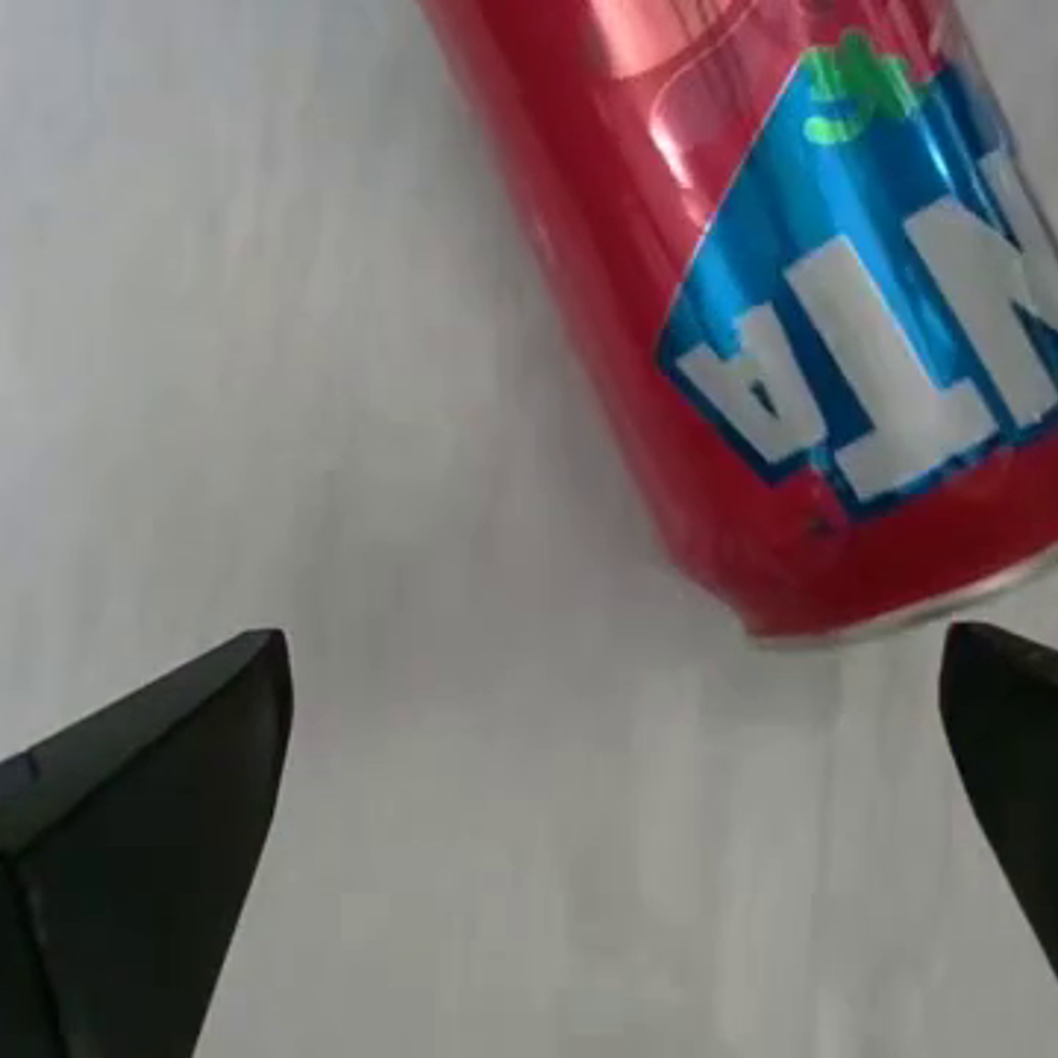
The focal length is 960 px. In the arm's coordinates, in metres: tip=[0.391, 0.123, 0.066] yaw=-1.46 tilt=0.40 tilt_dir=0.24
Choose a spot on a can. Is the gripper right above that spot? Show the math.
Can: pixel (818, 295)
Where the gripper would land: (603, 644)
Gap right in the image ≈ 0.023 m
Gap up in the image ≈ 0.046 m
Image right, in the arm's axes = (cos(yaw), sin(yaw)) = (cos(-1.46), sin(-1.46)) = (0.111, -0.994)
Image up, in the arm's axes = (-sin(yaw), cos(yaw)) = (0.994, 0.111)
Move = gap right · image right + gap up · image up = 0.023 · (0.111, -0.994) + 0.046 · (0.994, 0.111) = (0.048, -0.018) m
New position = tip + move = (0.391, 0.123) + (0.048, -0.018) = (0.439, 0.105) m
Length of the move = √(0.048² + (-0.018)²) = 0.051 m
Lined up (within 0.02 m)? 0.051 ≥ 0.02, so no
